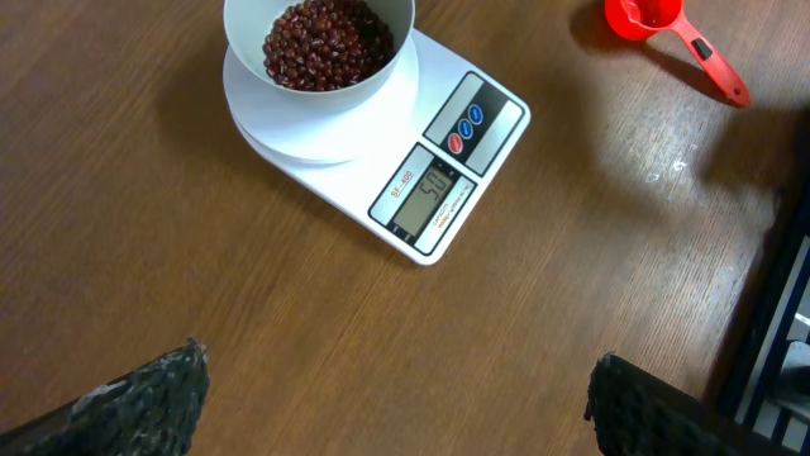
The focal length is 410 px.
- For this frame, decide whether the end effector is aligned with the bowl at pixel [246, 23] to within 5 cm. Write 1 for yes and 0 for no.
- 0
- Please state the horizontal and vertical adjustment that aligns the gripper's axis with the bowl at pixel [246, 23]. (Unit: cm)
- You'd move 10.5 cm left and 7.5 cm up.
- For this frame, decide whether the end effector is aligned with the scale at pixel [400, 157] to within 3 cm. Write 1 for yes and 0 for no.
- 1
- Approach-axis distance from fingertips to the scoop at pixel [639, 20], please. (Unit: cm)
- 31.6 cm in the pointing direction.
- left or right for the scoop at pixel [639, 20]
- From what I can see, right.
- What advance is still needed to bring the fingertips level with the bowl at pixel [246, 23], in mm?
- 232 mm forward.
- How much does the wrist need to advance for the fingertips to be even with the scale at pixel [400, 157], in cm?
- It's 22.6 cm.
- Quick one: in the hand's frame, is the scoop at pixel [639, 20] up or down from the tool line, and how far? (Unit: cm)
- It's 7.9 cm up in the gripper's frame.
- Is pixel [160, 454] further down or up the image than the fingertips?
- Pixel [160, 454] is further down in the image.
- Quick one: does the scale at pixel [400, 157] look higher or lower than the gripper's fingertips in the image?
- In the image, the scale at pixel [400, 157] appears higher than the gripper's fingertips.
